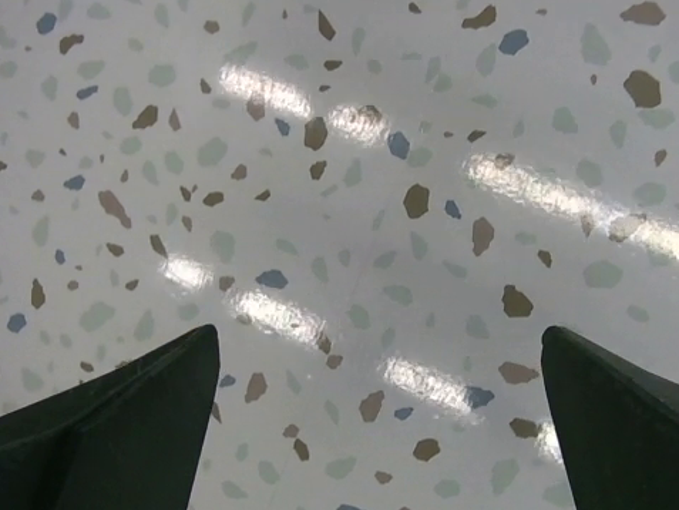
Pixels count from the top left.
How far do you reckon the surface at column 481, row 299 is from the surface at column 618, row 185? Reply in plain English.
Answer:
The real-world distance between the surface at column 481, row 299 and the surface at column 618, row 185 is approximately 93 millimeters.
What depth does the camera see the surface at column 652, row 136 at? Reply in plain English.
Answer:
The distance between the camera and the surface at column 652, row 136 comes out to 275 millimeters.
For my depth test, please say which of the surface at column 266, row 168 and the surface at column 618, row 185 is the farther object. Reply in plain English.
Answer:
Between the surface at column 266, row 168 and the surface at column 618, row 185, the one lying at greater depth is the surface at column 266, row 168.
